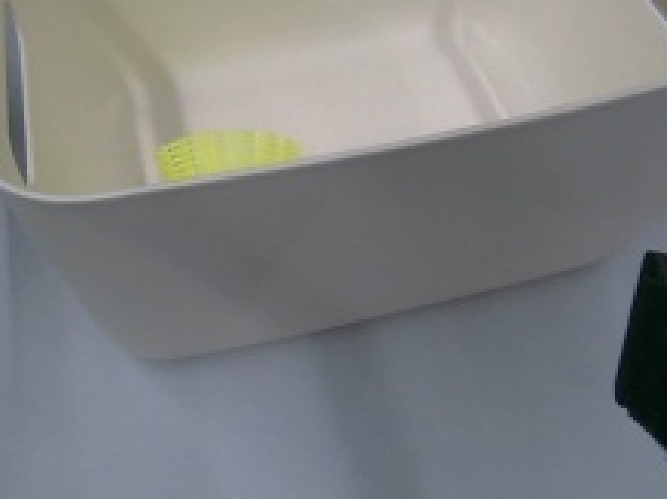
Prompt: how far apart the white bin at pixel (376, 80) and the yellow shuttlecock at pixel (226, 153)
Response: 11.4 centimeters

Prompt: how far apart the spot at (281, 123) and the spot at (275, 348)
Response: 12.3 centimeters

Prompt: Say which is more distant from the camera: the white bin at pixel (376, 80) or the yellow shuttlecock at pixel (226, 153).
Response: the white bin

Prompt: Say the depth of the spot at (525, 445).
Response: 28.4 centimeters

